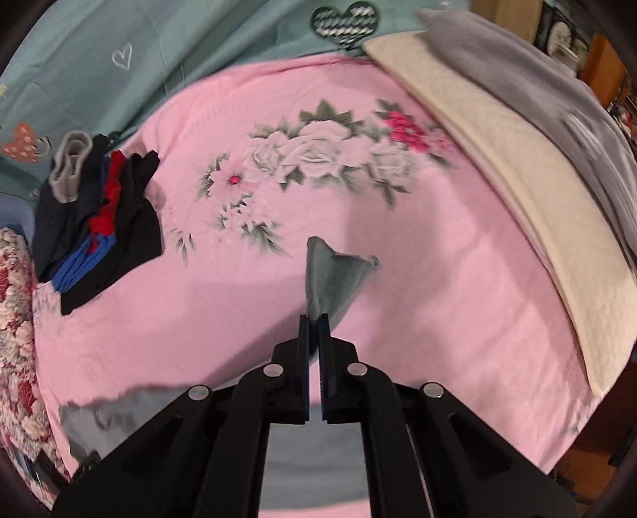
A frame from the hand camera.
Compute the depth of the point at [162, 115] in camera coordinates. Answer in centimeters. The point at [162, 115] sits 31.6 centimeters from the camera.
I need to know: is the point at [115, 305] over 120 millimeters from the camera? yep
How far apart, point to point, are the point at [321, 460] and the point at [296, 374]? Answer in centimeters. The Euclidean distance from the point at [321, 460] to the point at [296, 374] measures 19.2 centimeters.
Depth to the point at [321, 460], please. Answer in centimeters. Relative to the camera, the point at [321, 460] sits at a depth of 18.3 centimeters.
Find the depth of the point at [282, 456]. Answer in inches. The estimated depth of the point at [282, 456] from the camera is 7.3 inches.
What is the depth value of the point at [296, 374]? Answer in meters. The distance from the camera to the point at [296, 374] is 0.076 meters.
